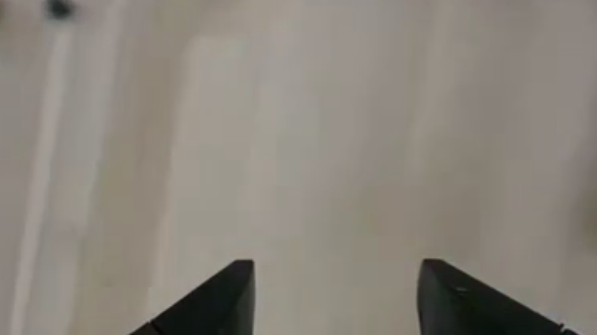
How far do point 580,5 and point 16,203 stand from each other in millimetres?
362

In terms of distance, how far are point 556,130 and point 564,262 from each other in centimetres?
7.4

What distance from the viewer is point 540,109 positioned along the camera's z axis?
29.3cm

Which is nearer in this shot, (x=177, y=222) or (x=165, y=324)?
(x=165, y=324)

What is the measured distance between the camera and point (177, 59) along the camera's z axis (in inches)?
12.67

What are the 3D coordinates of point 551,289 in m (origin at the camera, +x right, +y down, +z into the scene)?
(0.141, 0.069, 0.289)

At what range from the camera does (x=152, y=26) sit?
0.33 metres

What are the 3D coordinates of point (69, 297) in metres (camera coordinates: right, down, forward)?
(-0.150, 0.085, 0.327)

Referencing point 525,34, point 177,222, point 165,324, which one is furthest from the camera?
point 177,222

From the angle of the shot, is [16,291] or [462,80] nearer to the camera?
[462,80]

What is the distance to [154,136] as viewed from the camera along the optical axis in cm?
32.3

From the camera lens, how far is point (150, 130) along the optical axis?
323 mm

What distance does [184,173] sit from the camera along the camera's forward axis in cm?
31.9

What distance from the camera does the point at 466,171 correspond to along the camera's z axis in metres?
0.30

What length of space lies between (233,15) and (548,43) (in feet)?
0.59

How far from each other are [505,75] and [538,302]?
12.9 cm

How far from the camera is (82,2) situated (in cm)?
33.1

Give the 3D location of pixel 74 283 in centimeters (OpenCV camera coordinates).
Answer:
(-14.6, 7.5, 32.7)

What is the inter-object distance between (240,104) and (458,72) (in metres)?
0.13

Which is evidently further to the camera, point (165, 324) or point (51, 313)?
point (51, 313)

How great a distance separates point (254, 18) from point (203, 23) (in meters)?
0.03

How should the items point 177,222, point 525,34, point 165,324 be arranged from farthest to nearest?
1. point 177,222
2. point 525,34
3. point 165,324

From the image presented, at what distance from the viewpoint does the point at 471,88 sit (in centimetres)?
29.8
